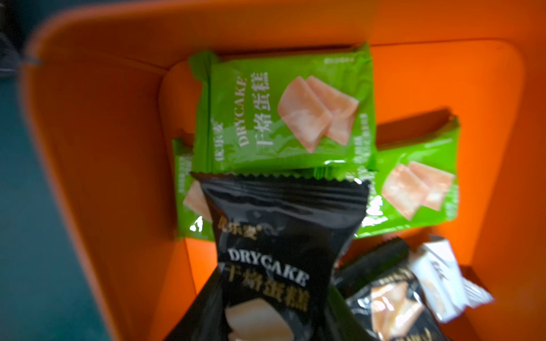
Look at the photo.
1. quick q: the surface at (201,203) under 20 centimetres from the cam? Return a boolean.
true
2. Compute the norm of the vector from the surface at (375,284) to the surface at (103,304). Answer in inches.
5 inches
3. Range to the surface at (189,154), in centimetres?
10 centimetres
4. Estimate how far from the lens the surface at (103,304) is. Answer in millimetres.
61 millimetres
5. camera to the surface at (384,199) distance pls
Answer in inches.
4 inches
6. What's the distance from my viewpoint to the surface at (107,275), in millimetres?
62 millimetres
